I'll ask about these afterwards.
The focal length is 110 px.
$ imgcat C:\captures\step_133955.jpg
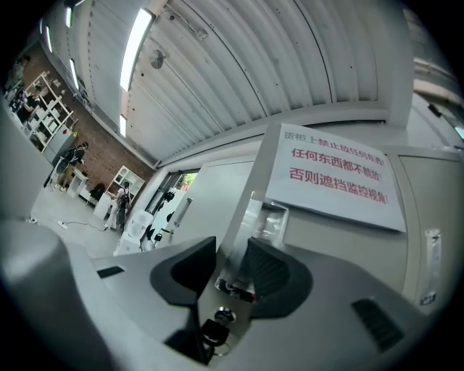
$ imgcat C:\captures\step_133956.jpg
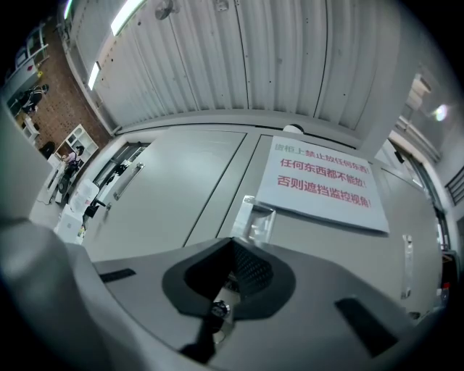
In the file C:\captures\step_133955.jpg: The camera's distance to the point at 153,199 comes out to 3.1 metres.
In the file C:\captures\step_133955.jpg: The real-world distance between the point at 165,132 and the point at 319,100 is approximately 2.8 metres.
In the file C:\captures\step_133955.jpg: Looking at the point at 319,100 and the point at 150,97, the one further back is the point at 150,97.
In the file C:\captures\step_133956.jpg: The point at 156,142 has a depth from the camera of 0.3 metres.
